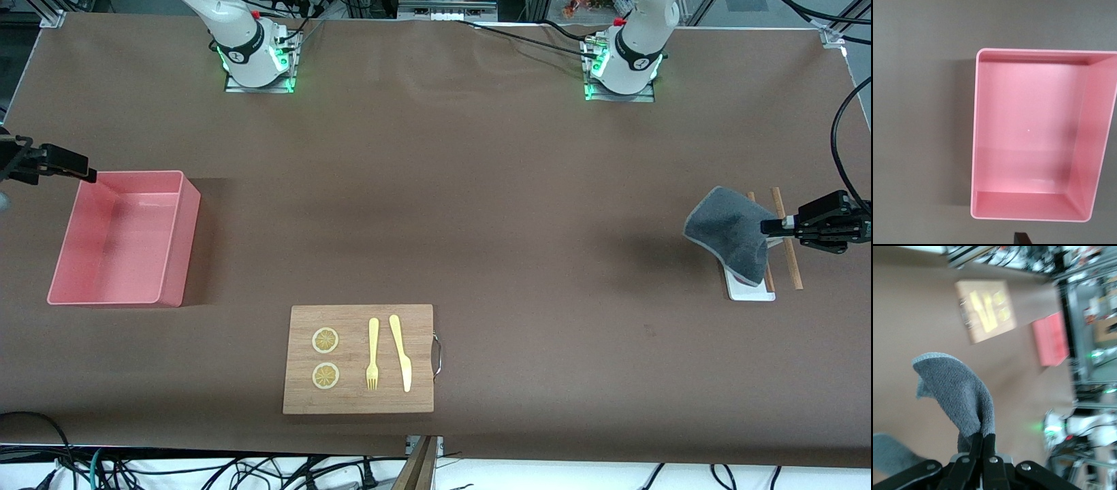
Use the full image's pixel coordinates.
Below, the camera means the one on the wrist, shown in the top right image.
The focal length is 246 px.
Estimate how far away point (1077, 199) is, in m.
0.53
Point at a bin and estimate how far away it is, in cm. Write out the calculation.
Location: (1086, 121)
Endpoints: (973, 132), (1106, 137)
Apparent span = √((1106 − 973)² + (137 − 132)²) = 133 px
Real span ≈ 25.5 cm
Distance = focal length × real span ÷ apparent span = 246 × 25.5 ÷ 133 = 47.2 cm
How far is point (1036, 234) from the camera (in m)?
0.61
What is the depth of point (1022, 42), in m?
0.48
